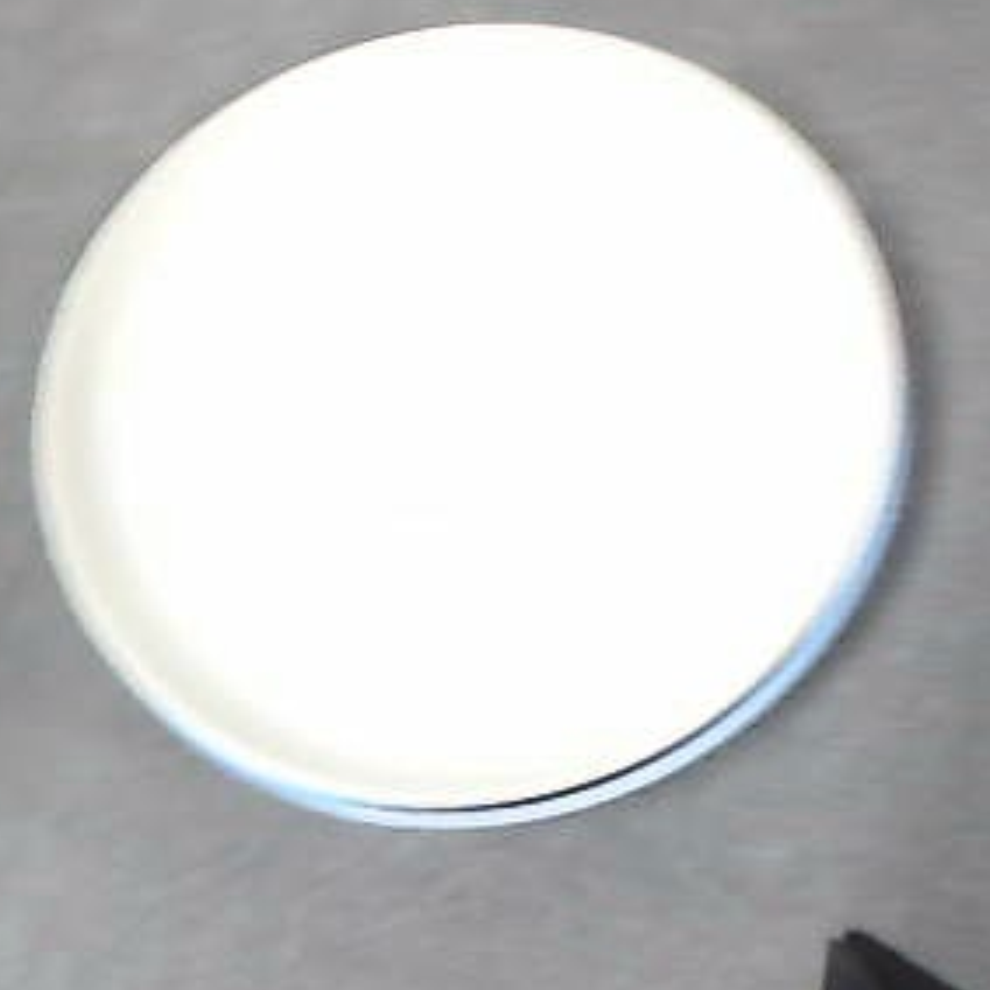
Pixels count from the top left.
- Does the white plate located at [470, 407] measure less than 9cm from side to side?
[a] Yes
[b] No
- b
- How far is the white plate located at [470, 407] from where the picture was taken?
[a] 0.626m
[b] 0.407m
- b
